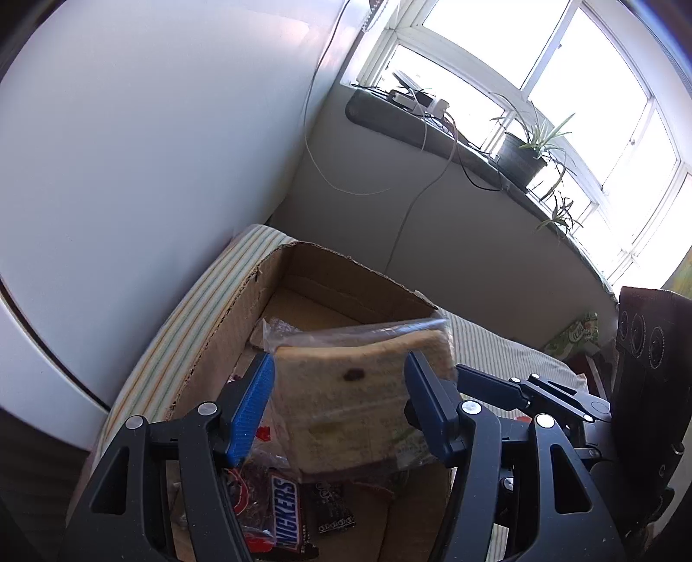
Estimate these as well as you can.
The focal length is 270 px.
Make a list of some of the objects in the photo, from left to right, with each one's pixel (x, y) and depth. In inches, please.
1. cardboard box: [308, 286], 10.5 in
2. potted spider plant: [520, 160], 20.3 in

